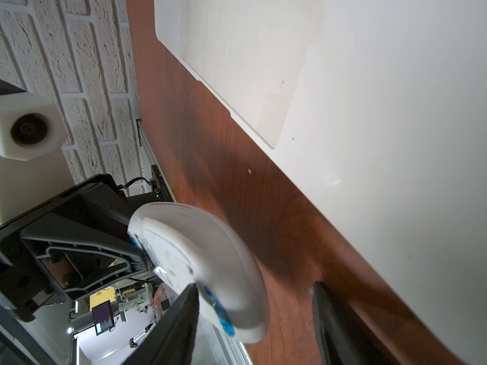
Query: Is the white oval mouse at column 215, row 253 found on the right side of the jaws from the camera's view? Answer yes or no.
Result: No.
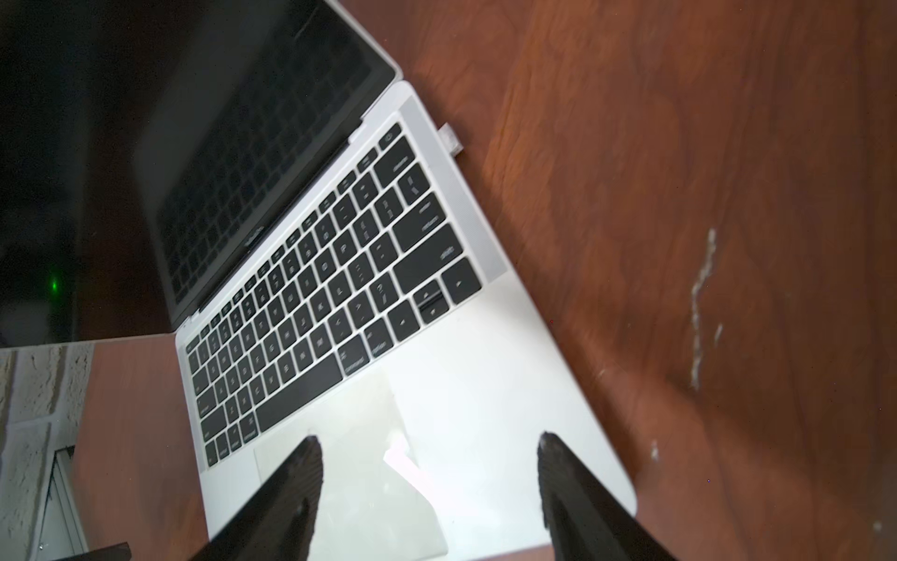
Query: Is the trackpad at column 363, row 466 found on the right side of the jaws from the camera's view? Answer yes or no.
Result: No.
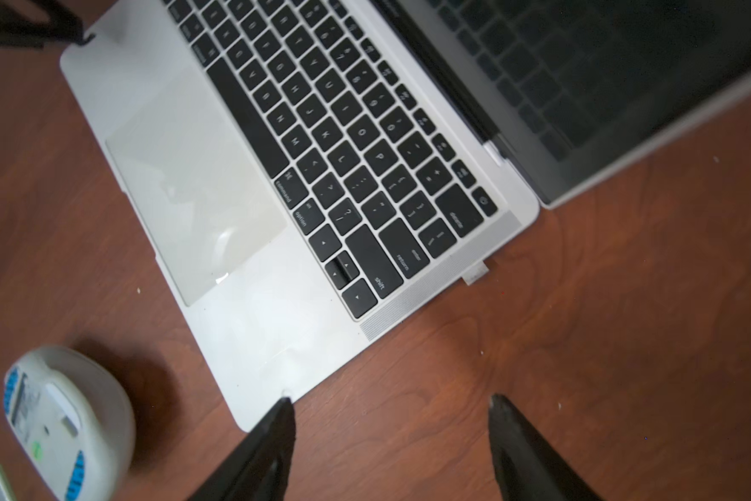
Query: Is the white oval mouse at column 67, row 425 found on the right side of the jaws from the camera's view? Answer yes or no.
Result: No.
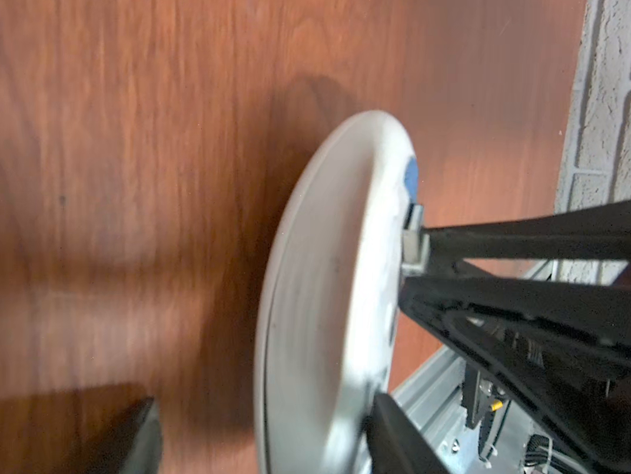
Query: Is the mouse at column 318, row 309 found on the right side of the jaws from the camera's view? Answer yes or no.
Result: Yes.
